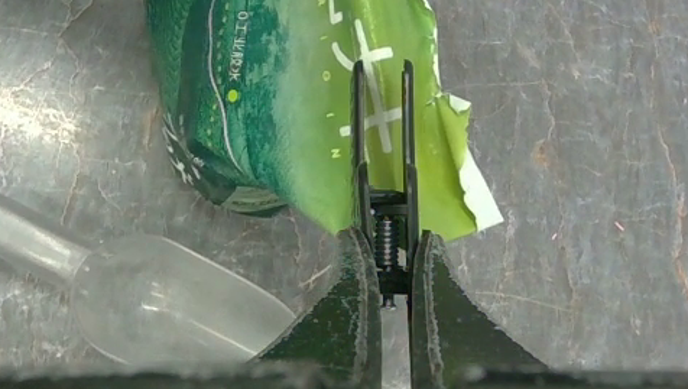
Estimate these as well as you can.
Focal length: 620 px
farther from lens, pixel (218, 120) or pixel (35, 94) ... pixel (35, 94)
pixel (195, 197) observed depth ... 36 centimetres
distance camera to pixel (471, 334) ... 9 centimetres
